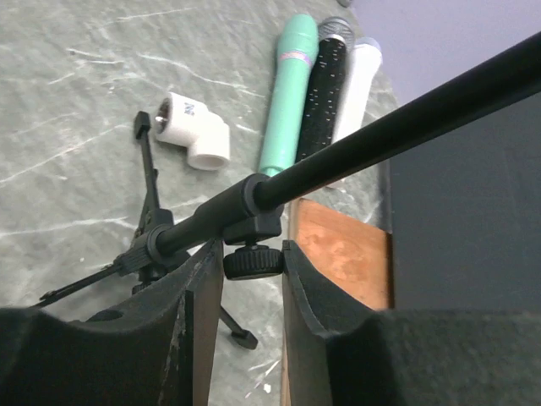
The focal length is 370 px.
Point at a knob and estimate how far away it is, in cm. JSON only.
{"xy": [254, 262], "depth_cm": 13.2}
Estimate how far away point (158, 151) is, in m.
0.289
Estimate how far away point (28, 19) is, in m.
0.256
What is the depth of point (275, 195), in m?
0.125
